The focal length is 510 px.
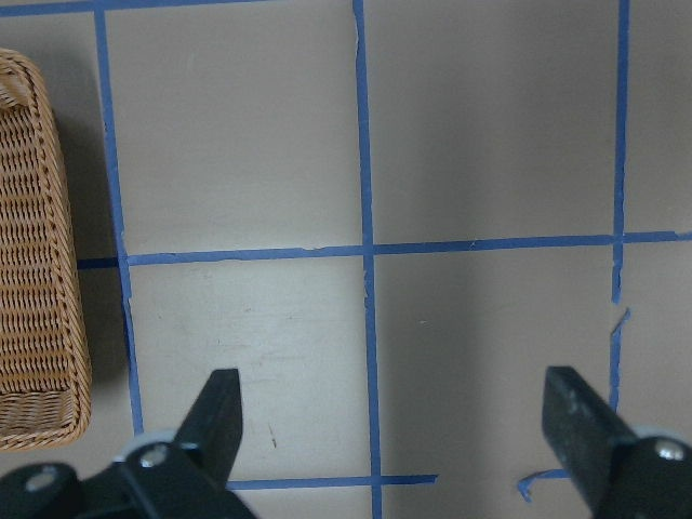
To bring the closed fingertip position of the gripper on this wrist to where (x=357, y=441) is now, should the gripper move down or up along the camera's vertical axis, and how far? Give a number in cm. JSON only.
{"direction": "down", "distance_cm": 14.6}

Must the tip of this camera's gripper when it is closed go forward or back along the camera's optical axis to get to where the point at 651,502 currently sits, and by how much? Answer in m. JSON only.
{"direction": "back", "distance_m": 0.081}

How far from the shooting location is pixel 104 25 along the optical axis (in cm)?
46.1

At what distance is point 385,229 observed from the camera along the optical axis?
481mm

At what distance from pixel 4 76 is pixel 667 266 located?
0.61 metres

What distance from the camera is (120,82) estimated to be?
0.47 meters

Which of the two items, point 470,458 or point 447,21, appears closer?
point 447,21

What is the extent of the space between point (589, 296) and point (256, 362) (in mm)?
329

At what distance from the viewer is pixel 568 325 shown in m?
0.49

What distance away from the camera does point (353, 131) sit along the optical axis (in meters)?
0.47

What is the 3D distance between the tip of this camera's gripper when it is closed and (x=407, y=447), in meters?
0.38

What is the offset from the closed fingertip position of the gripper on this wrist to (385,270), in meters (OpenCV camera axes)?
(0.018, -0.026, 0.326)

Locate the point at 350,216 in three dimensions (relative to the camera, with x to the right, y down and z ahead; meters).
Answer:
(-0.004, -0.039, 0.480)

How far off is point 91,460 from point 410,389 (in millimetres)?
332

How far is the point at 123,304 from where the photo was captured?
49.2cm

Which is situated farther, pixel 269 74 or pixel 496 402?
pixel 496 402

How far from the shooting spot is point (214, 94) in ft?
1.53

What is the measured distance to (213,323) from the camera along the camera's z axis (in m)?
0.49

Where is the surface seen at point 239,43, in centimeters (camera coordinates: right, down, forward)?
(-10.5, -19.5, 46.1)

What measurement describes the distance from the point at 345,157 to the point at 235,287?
163 mm

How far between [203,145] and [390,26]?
0.20 m

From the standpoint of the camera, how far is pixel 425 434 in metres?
0.51

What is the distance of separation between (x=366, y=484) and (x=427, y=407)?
10.3cm

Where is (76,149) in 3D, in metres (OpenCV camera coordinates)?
(-0.262, -0.102, 0.475)
